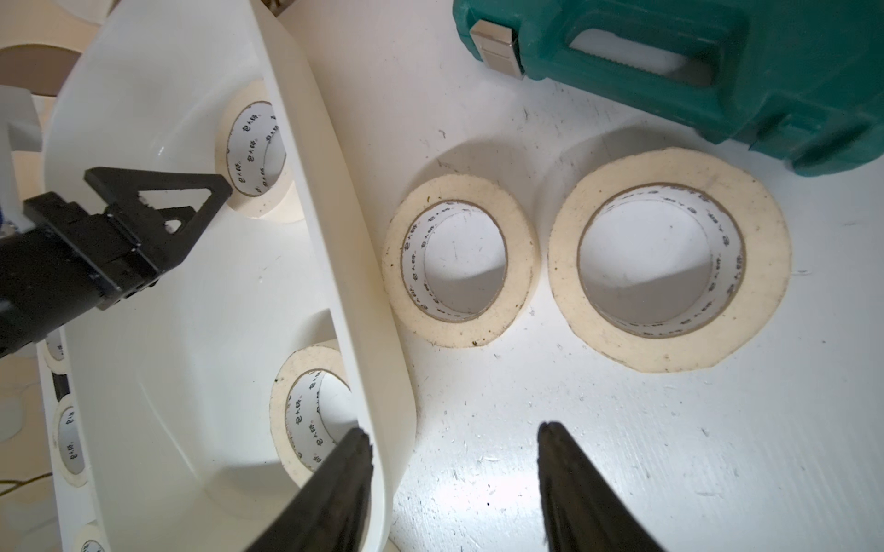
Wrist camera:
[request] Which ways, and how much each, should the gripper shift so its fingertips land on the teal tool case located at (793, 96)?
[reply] 157mm to the right, 91mm up and 98mm forward
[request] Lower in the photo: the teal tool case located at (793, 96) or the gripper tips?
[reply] the gripper tips
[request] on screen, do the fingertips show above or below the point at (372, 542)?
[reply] above
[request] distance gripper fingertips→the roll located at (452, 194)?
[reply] 157mm
